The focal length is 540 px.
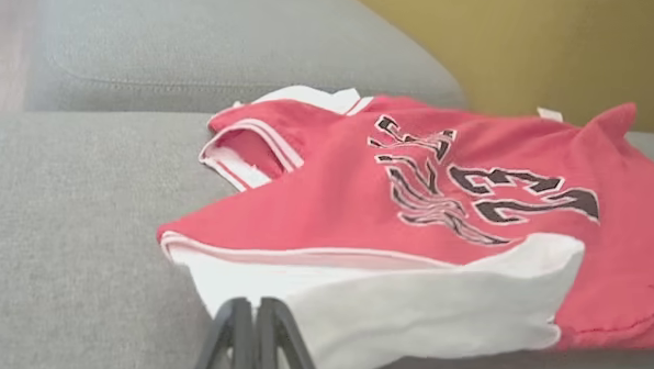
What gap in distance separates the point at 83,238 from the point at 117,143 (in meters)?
0.117

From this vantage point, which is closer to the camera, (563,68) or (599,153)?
(599,153)

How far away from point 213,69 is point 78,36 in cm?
16.6

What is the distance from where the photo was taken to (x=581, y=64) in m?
0.728

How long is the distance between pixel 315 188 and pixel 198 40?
44.1cm

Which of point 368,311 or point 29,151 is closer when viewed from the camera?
point 368,311

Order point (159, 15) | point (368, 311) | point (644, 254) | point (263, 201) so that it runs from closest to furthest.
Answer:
1. point (368, 311)
2. point (263, 201)
3. point (644, 254)
4. point (159, 15)

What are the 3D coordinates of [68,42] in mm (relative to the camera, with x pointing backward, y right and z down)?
(-609, -296, -164)

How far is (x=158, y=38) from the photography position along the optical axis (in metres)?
0.630

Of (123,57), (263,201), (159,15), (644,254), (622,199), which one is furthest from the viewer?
(159,15)

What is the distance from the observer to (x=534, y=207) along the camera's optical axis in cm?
36.0

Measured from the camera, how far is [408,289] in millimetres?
153

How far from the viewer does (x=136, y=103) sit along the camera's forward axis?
569 millimetres

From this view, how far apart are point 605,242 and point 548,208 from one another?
0.124ft

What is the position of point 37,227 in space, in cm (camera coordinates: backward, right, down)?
(-26.5, -15.2, 2.1)

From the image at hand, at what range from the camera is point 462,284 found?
160 millimetres

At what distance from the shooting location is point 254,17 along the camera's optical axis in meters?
0.736

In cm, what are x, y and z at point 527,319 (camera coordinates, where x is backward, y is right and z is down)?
(-17.6, 6.4, 4.3)

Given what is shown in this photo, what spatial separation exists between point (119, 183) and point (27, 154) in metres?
0.072

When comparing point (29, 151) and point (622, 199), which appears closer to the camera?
point (29, 151)

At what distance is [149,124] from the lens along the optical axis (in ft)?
1.351

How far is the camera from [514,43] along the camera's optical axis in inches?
30.38

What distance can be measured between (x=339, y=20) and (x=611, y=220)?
0.544 m
